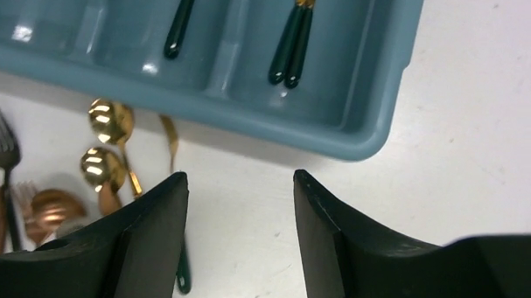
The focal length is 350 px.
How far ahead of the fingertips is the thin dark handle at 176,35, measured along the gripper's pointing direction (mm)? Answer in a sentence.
In the pointing direction, the distance still to close between the jaws and the thin dark handle at 176,35 is 208 millimeters.
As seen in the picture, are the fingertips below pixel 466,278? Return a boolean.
False.
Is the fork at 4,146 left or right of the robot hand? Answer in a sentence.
Compared with the jaws, the fork at 4,146 is off to the left.
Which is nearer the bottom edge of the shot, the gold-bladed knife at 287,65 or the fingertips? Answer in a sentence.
The fingertips are closer to the bottom edge than the gold-bladed knife at 287,65.
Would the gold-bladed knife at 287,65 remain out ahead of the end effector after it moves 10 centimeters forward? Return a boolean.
True
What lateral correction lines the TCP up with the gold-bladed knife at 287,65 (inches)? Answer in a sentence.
The sideways correction needed to align the end effector with the gold-bladed knife at 287,65 is 1.6 inches right.
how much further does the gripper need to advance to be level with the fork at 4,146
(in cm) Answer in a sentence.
The forward distance from the fingertips along the approach axis to the fork at 4,146 is 12.4 centimeters.
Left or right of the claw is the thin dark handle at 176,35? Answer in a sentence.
With respect to the fingers, the thin dark handle at 176,35 is located on the left.
